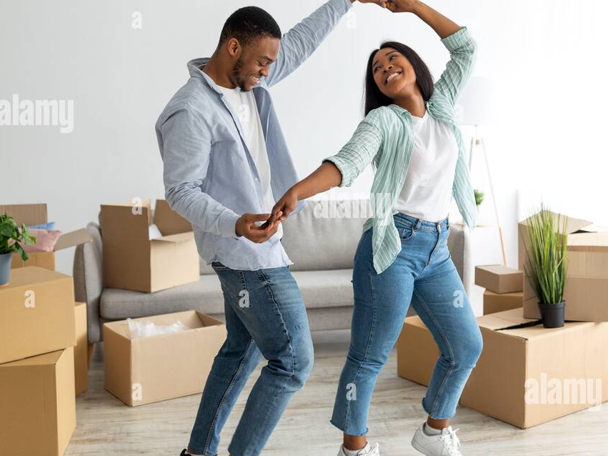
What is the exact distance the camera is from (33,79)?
5.17 m

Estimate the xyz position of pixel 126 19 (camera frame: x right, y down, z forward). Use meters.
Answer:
(-1.09, -1.27, 5.20)

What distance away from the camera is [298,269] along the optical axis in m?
4.31

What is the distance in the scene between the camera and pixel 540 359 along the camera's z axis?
2.95 metres

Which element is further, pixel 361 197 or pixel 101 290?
pixel 361 197

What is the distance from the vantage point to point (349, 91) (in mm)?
5506

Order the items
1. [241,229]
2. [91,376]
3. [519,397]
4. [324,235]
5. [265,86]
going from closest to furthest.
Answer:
1. [241,229]
2. [265,86]
3. [519,397]
4. [91,376]
5. [324,235]

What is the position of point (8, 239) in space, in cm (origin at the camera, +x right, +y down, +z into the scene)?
(-94, 4, 272)

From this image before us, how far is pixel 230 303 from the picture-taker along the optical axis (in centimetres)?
226

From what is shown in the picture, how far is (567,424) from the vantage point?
2.98 metres

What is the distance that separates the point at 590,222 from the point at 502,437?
1.20m

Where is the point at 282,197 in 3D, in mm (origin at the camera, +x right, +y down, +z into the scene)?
(-51, -73, 2007)

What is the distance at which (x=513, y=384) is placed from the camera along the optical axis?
2.97 meters

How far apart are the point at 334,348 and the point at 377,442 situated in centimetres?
122

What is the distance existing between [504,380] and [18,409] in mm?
1668

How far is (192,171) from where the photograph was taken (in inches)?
79.1

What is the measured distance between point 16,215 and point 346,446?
2.47 meters

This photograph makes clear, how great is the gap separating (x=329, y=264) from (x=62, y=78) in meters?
2.12

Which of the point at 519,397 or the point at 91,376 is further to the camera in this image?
the point at 91,376

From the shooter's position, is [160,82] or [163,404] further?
[160,82]

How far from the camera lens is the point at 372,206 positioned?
2.35 metres

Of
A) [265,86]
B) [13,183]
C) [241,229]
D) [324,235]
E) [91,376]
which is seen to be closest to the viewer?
[241,229]

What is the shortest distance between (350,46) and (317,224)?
165 cm
